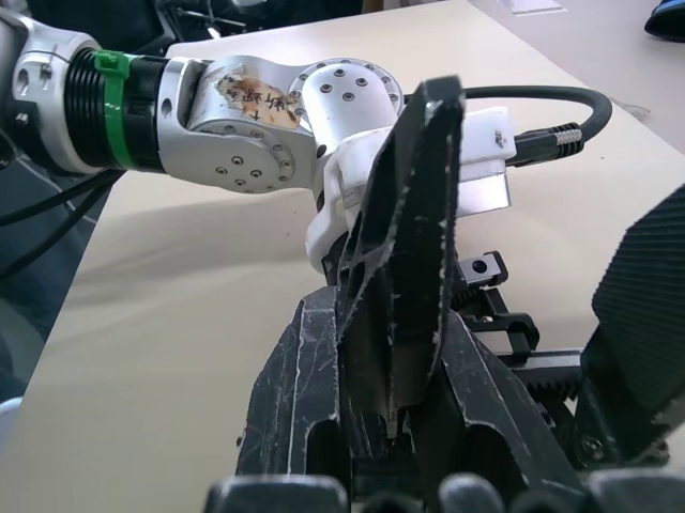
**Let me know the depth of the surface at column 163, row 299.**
about 23.4 cm

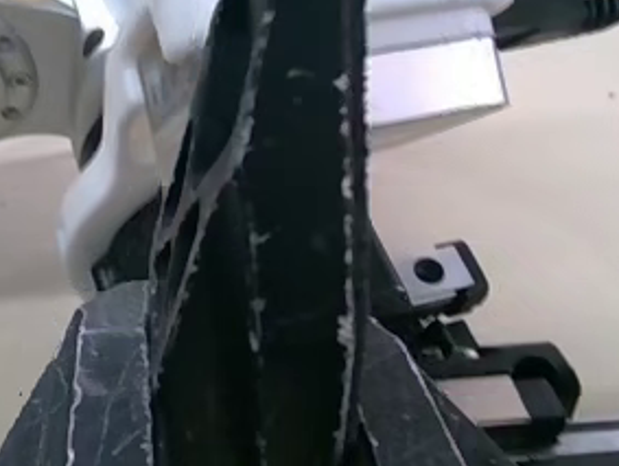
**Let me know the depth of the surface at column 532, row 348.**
about 14.0 cm

